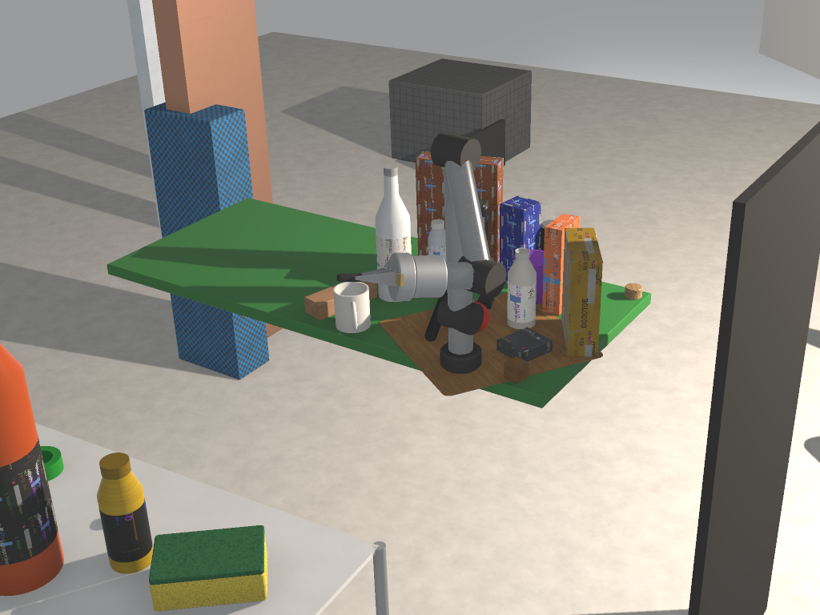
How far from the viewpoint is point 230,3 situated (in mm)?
3366

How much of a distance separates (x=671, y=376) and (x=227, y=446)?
143.5cm

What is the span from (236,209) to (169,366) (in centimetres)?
96.9

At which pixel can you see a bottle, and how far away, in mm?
[391,226], 2362 mm

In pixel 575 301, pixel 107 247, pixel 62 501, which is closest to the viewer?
pixel 62 501

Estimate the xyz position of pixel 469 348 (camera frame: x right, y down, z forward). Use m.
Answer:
(0.116, 0.080, 2.149)

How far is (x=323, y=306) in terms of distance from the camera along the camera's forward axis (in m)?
2.37

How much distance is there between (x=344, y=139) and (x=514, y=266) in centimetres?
374.7

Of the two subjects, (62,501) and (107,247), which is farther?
(107,247)

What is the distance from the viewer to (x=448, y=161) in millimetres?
1960

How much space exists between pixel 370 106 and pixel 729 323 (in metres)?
4.85

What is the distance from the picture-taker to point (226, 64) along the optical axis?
11.196ft

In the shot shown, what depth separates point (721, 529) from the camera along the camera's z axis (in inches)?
80.68

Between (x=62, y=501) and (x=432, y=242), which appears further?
(x=432, y=242)

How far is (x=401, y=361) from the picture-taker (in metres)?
2.24

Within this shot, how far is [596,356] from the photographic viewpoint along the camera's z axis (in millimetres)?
2193

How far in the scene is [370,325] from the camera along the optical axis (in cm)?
234.6

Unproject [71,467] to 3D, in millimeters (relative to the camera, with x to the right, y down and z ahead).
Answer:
(-409, 193, 1338)
